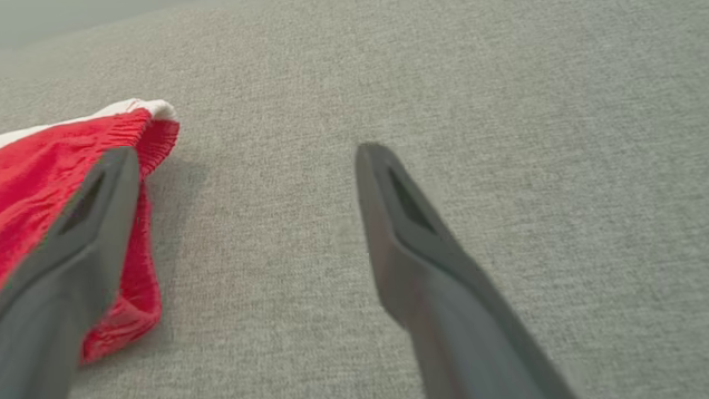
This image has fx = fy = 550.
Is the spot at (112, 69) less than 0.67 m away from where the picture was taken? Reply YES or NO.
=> YES
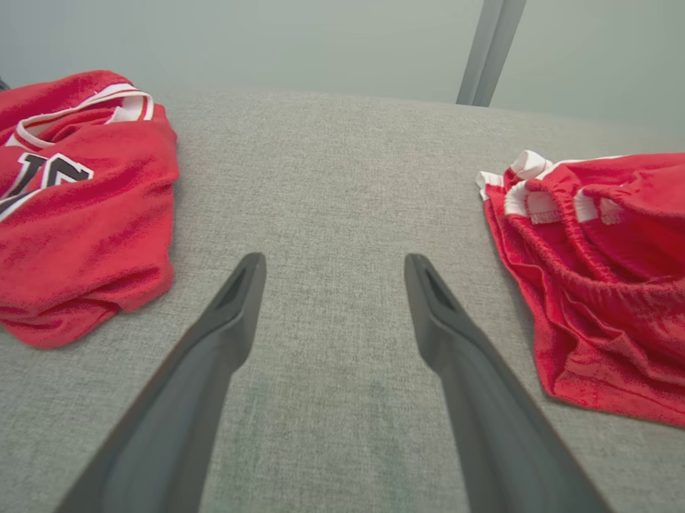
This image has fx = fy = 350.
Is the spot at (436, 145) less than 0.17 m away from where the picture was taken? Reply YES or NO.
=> NO
